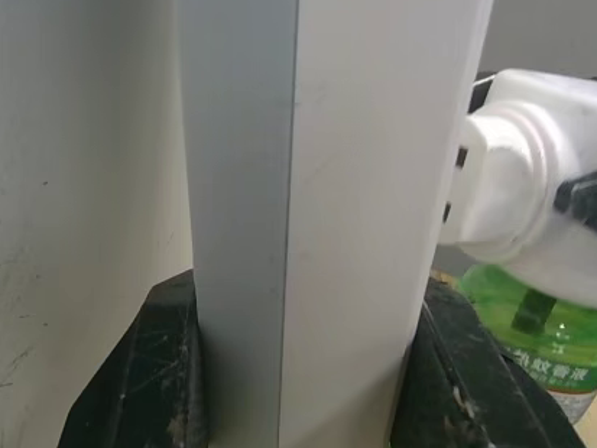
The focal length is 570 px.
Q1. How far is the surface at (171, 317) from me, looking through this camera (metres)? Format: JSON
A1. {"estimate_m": 0.073}

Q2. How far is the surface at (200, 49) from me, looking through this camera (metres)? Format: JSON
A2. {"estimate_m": 0.056}

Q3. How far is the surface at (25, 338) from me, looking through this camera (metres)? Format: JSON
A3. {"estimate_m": 0.113}

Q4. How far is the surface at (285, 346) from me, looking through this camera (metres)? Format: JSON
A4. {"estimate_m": 0.067}

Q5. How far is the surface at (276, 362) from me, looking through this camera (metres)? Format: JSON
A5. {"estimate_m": 0.069}

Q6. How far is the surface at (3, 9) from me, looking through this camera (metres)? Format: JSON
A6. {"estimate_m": 0.084}

